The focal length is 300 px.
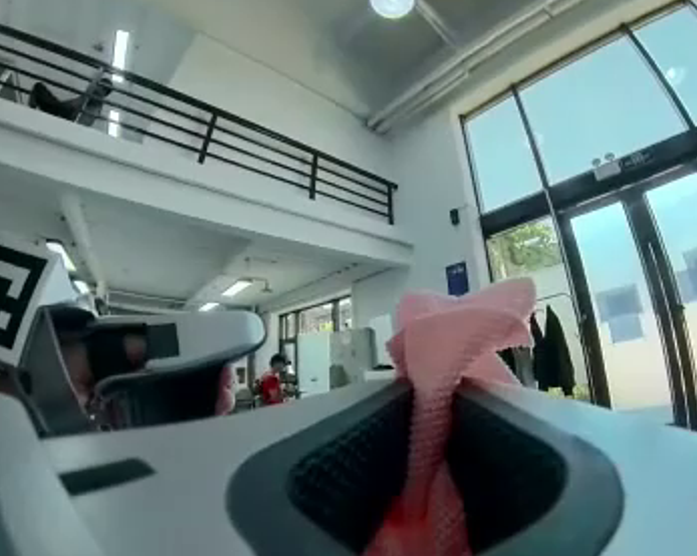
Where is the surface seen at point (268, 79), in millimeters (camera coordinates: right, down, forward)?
(-1225, -2609, 3639)

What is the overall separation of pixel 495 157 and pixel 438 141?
90.2 cm

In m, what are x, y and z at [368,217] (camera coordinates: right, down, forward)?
(0.238, -0.756, 3.763)

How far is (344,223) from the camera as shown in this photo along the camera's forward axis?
3.52 metres

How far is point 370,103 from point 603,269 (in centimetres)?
426.3

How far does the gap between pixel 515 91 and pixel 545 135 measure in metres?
0.91

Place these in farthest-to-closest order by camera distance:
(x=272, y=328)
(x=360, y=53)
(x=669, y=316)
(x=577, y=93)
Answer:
(x=272, y=328), (x=360, y=53), (x=577, y=93), (x=669, y=316)

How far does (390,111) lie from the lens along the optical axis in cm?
421.7

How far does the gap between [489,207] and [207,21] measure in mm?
4533

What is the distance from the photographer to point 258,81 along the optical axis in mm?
3530

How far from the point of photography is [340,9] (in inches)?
139.55

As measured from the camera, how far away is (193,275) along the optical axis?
16.964 ft

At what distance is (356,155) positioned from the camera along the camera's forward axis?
4.24 m

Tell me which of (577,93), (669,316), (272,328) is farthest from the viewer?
(272,328)

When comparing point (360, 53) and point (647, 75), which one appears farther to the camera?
point (360, 53)

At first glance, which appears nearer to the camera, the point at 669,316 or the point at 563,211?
the point at 669,316

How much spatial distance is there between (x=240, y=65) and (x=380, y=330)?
12.941 feet

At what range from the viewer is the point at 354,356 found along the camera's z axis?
13.551ft

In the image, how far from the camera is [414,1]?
2.75 m

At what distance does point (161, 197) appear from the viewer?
7.926 feet

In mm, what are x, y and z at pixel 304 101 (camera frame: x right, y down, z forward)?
(-735, -2454, 3917)

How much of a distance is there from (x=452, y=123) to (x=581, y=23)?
7.373ft

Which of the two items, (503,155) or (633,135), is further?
(503,155)
